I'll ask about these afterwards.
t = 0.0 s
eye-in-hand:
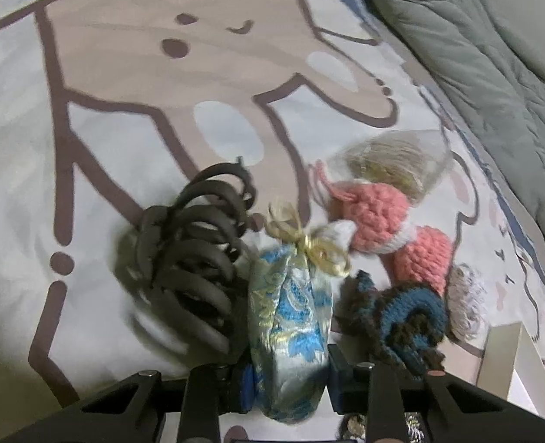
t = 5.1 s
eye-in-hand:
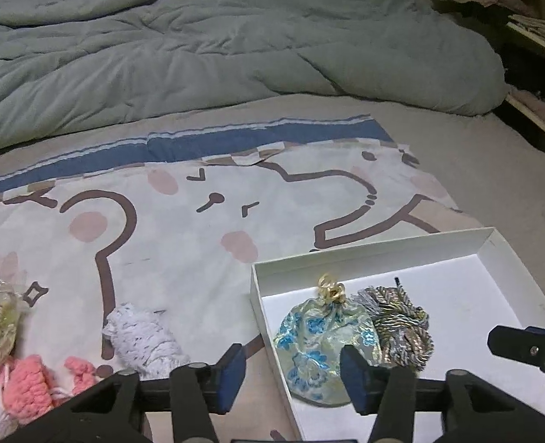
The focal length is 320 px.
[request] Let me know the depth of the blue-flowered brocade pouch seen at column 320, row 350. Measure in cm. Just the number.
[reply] 22.5
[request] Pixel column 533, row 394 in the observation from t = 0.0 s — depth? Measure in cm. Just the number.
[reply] 34.9
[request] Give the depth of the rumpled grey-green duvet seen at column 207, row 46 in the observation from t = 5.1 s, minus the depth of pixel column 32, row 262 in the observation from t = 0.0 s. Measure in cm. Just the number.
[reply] 40.4
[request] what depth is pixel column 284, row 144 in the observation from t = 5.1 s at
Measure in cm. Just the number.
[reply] 45.7
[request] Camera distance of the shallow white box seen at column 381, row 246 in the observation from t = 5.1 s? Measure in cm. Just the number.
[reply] 29.9
